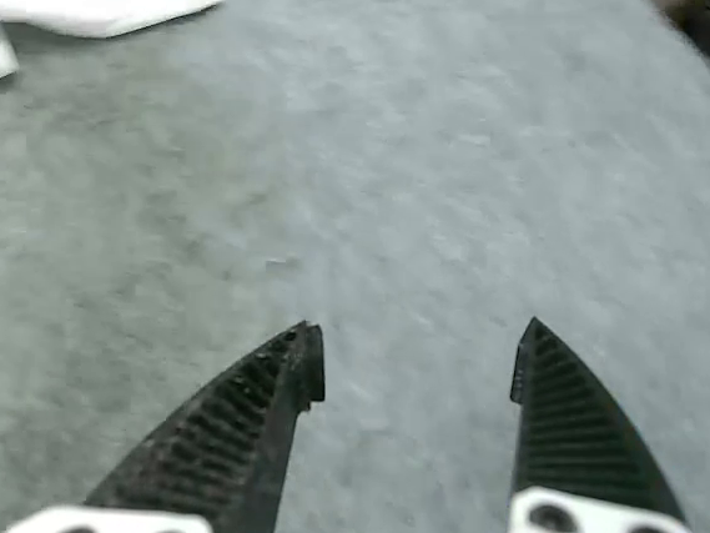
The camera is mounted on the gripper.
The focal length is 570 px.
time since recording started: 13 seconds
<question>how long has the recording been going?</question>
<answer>13 seconds</answer>
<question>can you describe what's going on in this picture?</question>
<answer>a gripper with dark, ridged fingers is open over a plain grey surface, with nothing between them. part of something white shows at the top left, and there's a dark brownish patch at the top right corner.</answer>
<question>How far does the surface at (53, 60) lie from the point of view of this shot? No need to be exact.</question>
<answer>The surface at (53, 60) sits about 11 inches away.</answer>
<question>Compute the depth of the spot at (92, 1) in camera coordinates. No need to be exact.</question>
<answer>Looks like 12 inches.</answer>
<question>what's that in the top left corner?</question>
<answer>it's something smooth and white that's only partly in view, so i can't tell exactly what it is.</answer>
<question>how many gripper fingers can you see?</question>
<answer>two fingers</answer>
